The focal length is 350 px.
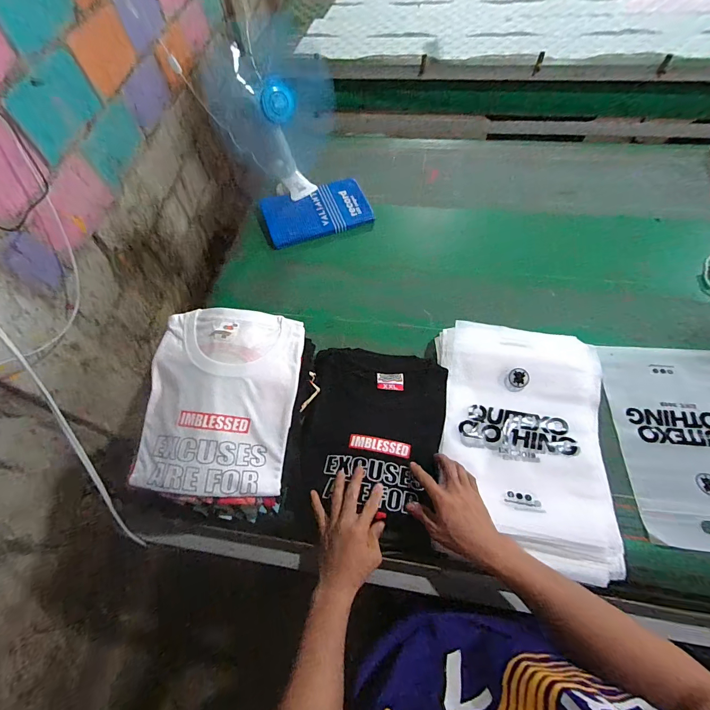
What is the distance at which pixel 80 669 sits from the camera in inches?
46.52

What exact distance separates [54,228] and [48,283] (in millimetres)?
191

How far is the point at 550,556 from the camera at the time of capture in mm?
530

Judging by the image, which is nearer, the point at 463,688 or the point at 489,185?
the point at 463,688

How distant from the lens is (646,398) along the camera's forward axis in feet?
2.16

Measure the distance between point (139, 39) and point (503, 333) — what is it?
2.13 meters

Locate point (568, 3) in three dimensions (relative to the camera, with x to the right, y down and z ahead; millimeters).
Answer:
(1130, -1862, 1839)

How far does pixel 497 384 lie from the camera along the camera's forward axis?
65.8 centimetres

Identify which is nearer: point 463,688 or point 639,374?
point 463,688

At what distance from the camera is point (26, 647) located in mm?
1057

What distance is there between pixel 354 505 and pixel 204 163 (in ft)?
7.75

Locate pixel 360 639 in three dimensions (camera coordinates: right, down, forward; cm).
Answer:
(0.9, 45.2, 55.0)

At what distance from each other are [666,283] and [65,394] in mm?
1688

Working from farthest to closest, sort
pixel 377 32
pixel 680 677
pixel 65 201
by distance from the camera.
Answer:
1. pixel 377 32
2. pixel 65 201
3. pixel 680 677

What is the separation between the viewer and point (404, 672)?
0.41 meters

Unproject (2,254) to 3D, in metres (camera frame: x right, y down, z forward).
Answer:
(-1.026, -0.293, 1.011)

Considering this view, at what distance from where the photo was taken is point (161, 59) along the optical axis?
1757 mm

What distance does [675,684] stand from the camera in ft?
1.10

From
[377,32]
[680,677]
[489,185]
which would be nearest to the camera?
[680,677]

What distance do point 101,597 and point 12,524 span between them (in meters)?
0.45

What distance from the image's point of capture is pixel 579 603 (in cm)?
40.7

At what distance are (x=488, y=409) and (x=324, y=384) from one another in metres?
0.31

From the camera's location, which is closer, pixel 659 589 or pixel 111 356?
pixel 659 589
